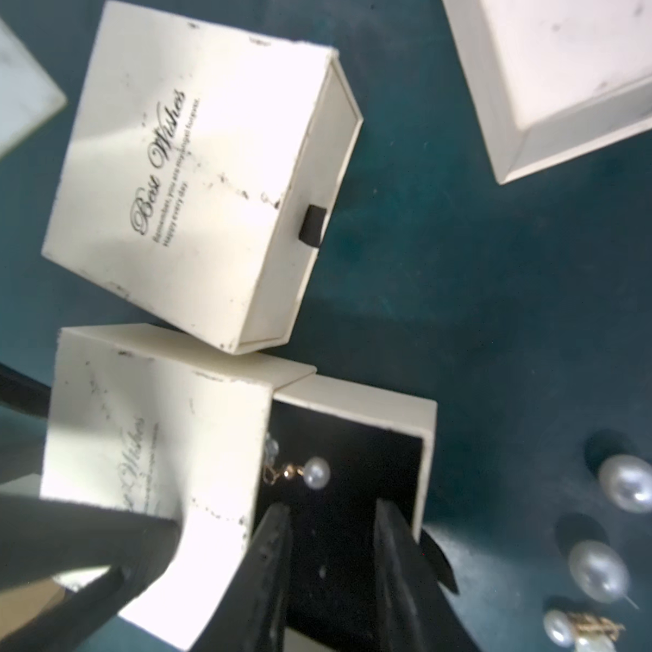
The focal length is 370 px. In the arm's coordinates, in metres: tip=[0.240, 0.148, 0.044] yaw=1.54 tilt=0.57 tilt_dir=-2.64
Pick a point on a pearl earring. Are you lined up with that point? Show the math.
Pearl earring: pixel (315, 471)
Where the gripper would land: (321, 527)
Offset right in the image ≈ -0.001 m
Offset up in the image ≈ 0.013 m
Image right, in the arm's axes = (cos(yaw), sin(yaw)) = (cos(1.54), sin(1.54)) = (0.031, 1.000)
Image up, in the arm's axes = (-sin(yaw), cos(yaw)) = (-1.000, 0.031)
Move = offset right × image right + offset up × image up = -0.001 × (0.031, 1.000) + 0.013 × (-1.000, 0.031) = (-0.013, -0.001) m
New position = tip + move = (0.240, 0.148) + (-0.013, -0.001) = (0.227, 0.147) m
Distance to move = √((-0.013)² + (-0.001)²) = 0.013 m
Lined up (within 0.02 m)? 0.013 < 0.02, so yes
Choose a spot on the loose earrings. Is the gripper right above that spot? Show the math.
Loose earrings: pixel (629, 485)
Where the gripper would land: (321, 527)
Offset right in the image ≈ 0.078 m
Offset up in the image ≈ 0.010 m
Image right, in the arm's axes = (cos(yaw), sin(yaw)) = (cos(1.54), sin(1.54)) = (0.031, 1.000)
Image up, in the arm's axes = (-sin(yaw), cos(yaw)) = (-1.000, 0.031)
Move = offset right × image right + offset up × image up = 0.078 × (0.031, 1.000) + 0.010 × (-1.000, 0.031) = (-0.008, 0.078) m
New position = tip + move = (0.240, 0.148) + (-0.008, 0.078) = (0.232, 0.226) m
Distance to move = √((-0.008)² + 0.078²) = 0.078 m
Lined up (within 0.02 m)? 0.078 ≥ 0.02, so no
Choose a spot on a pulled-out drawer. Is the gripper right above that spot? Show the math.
Pulled-out drawer: pixel (427, 440)
Where the gripper would land: (321, 527)
Offset right in the image ≈ 0.026 m
Offset up in the image ≈ 0.023 m
Image right, in the arm's axes = (cos(yaw), sin(yaw)) = (cos(1.54), sin(1.54)) = (0.031, 1.000)
Image up, in the arm's axes = (-sin(yaw), cos(yaw)) = (-1.000, 0.031)
Move = offset right × image right + offset up × image up = 0.026 × (0.031, 1.000) + 0.023 × (-1.000, 0.031) = (-0.022, 0.027) m
New position = tip + move = (0.240, 0.148) + (-0.022, 0.027) = (0.218, 0.175) m
Distance to move = √((-0.022)² + 0.027²) = 0.035 m
Lined up (within 0.02 m)? 0.035 ≥ 0.02, so no
